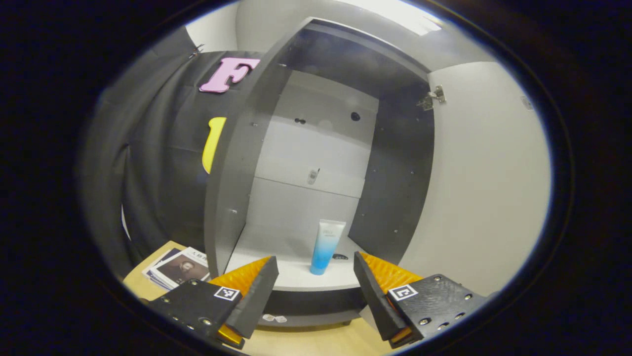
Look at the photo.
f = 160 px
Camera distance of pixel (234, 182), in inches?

roughly 8.9in

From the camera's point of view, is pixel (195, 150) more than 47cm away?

yes

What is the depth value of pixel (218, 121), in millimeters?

roughly 625mm

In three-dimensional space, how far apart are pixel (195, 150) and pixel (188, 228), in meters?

roughly 0.454m

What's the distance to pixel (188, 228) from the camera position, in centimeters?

roughly 58.2cm

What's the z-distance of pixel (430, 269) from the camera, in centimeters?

roughly 19.5cm

